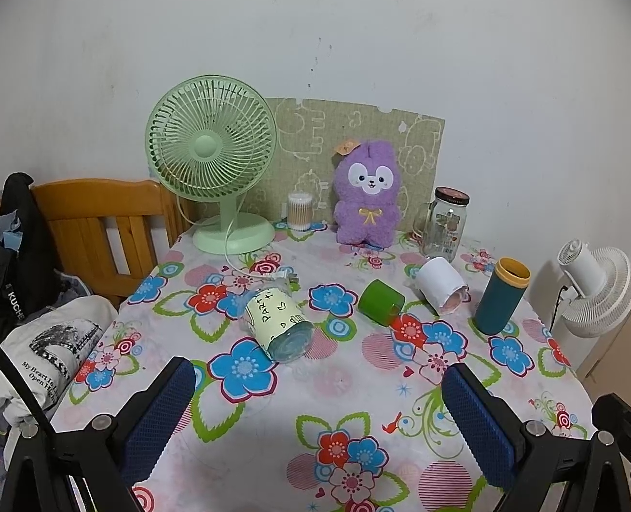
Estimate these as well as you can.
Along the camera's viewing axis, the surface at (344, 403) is 11.1 in out.
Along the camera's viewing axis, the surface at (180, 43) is 18.9 in out.
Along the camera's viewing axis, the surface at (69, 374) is 13.9 in out.
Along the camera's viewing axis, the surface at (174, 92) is 14.3 in out.
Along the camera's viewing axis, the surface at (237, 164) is 17.1 in out.
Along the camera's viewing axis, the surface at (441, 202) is 20.7 in out.
